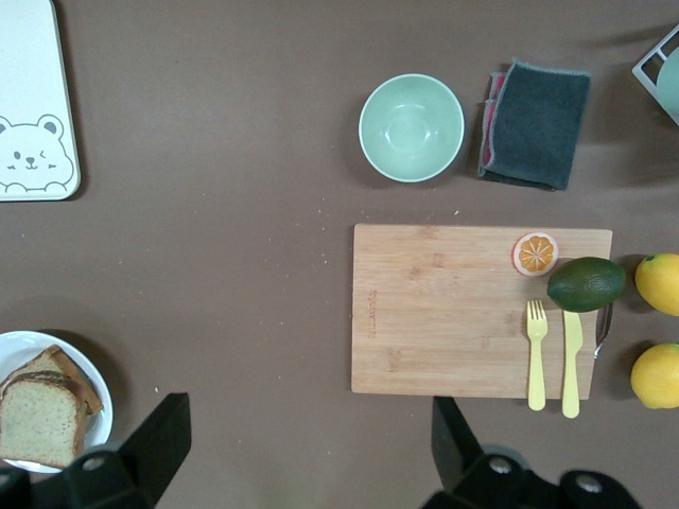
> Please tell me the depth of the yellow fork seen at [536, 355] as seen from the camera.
547 millimetres
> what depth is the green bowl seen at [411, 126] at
505 millimetres
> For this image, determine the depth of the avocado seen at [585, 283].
474 millimetres
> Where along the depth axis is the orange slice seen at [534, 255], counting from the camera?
522 millimetres
